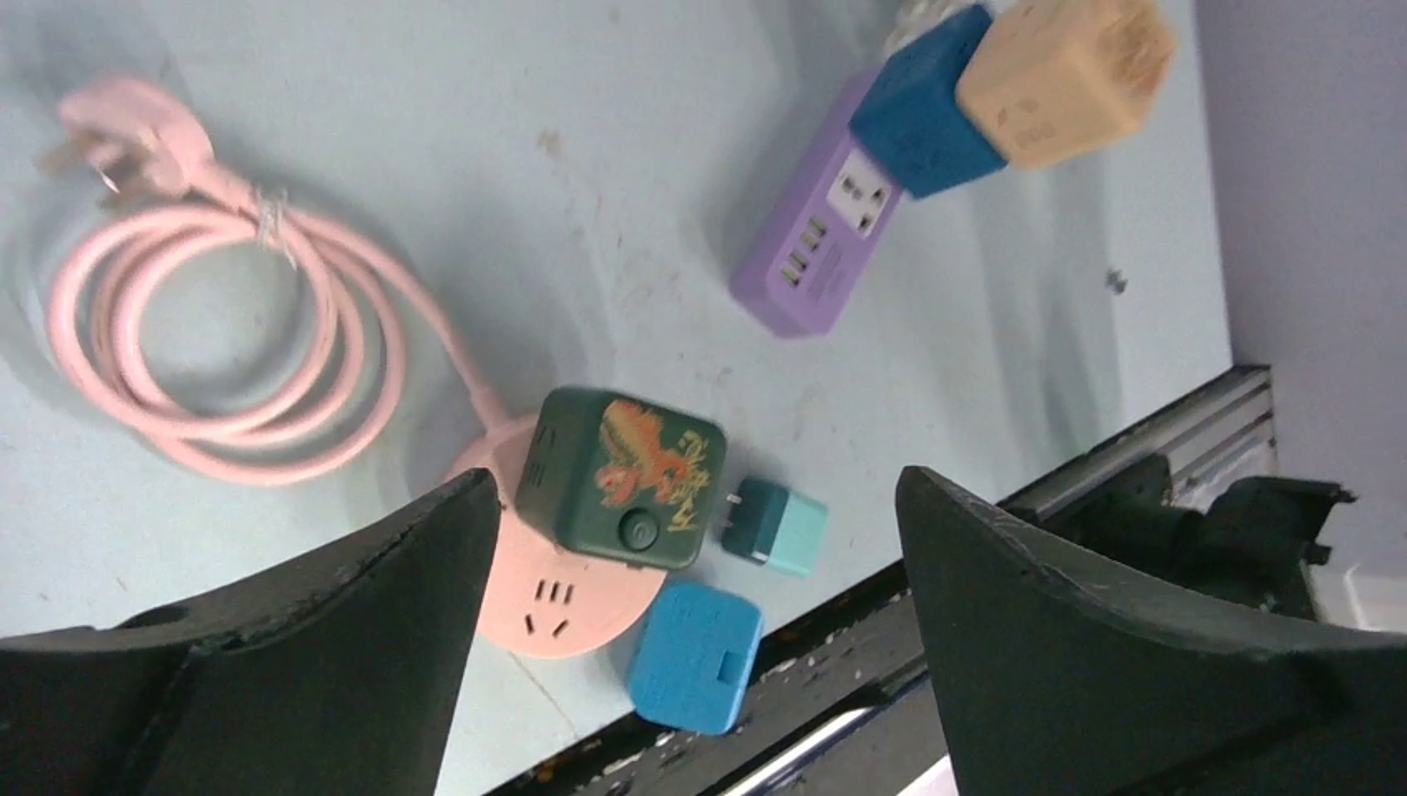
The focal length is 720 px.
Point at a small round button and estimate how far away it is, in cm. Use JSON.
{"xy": [637, 523], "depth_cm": 24.3}
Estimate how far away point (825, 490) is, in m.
0.405
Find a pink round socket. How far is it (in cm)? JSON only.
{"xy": [564, 597], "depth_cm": 29.3}
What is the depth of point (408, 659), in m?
0.105
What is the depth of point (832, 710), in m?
0.410
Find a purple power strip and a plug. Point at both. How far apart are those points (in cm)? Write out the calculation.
Purple power strip: pixel (813, 247), depth ≈ 35.7 cm
Plug: pixel (774, 531), depth ≈ 35.3 cm
Difference across the image ≈ 14.3 cm
Depth difference = 35.7 − 35.3 = 0.4 cm
Straight-line distance = √(difference across the image² + depth difference²) = √(14.3² + 0.4²) = 14.3 cm
